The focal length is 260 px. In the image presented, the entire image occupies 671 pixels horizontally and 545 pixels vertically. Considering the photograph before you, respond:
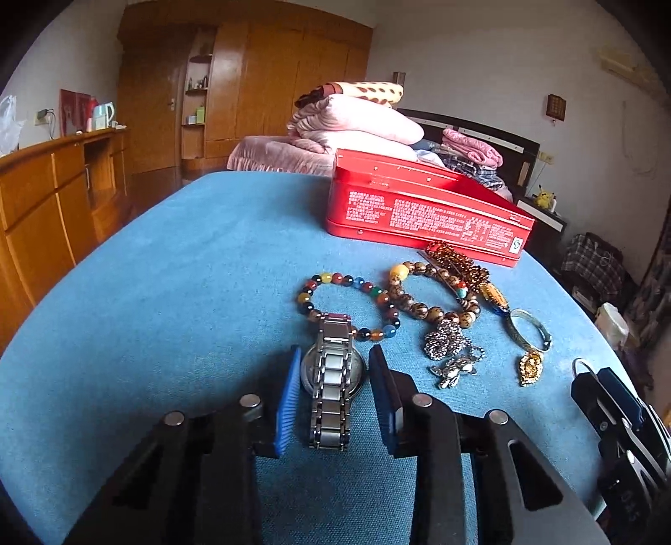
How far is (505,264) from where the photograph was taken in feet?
0.885

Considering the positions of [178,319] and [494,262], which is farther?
[494,262]

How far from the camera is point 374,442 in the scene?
9.7cm

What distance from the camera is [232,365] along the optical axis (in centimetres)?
11.9

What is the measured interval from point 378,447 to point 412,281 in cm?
13.9

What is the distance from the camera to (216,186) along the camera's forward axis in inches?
14.28

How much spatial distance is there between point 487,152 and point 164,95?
3876 mm

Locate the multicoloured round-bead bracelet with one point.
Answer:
[348, 304]

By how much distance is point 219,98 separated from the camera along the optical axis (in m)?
2.337

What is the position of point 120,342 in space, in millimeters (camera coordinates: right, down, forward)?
(-127, 34, 110)

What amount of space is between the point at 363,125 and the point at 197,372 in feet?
4.214

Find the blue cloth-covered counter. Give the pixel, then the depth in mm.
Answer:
[168, 294], 152 mm

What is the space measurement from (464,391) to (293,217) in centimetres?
24.1

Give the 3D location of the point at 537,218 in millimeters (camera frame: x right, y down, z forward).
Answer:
(1652, -551, 1574)

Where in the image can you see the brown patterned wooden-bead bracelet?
(432, 294)

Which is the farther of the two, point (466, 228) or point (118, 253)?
point (466, 228)

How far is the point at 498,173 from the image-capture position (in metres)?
2.015

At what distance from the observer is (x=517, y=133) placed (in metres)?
1.728

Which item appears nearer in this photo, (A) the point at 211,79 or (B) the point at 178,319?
(B) the point at 178,319

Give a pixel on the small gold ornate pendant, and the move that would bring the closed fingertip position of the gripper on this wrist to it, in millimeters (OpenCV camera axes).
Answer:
[531, 367], offset (135, 21, 2)

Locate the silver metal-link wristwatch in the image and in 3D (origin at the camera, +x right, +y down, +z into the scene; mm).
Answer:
(332, 369), at (-1, 37, 109)

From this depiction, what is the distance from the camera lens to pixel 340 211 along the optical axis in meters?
0.244
